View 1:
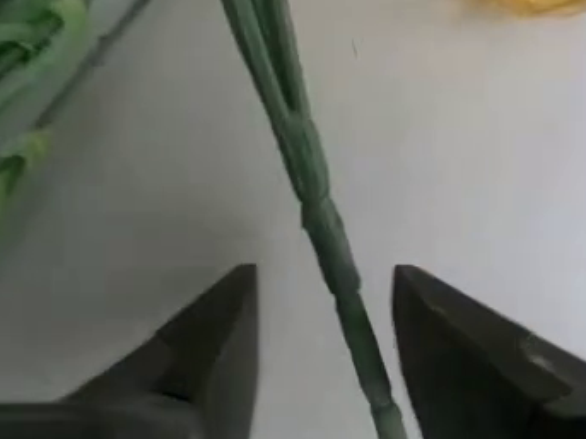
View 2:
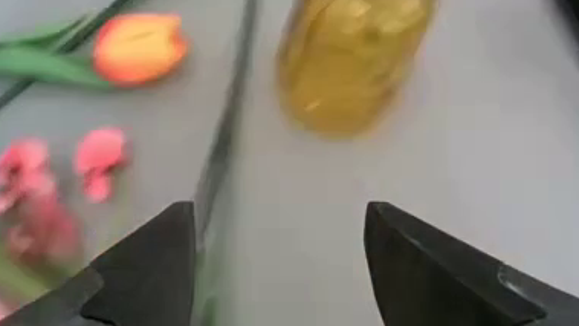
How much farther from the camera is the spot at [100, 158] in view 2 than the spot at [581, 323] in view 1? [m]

0.049 m

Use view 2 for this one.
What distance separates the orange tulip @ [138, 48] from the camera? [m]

0.242 m

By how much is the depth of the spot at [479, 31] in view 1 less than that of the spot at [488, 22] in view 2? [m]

0.170 m

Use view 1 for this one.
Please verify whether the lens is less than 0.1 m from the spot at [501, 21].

No

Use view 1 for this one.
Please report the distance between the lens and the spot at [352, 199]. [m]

0.129 m

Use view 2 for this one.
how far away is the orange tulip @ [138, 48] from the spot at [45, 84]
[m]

0.061 m

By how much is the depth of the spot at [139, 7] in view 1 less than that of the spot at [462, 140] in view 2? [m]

0.181 m

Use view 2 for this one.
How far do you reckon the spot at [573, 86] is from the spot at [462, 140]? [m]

0.078 m

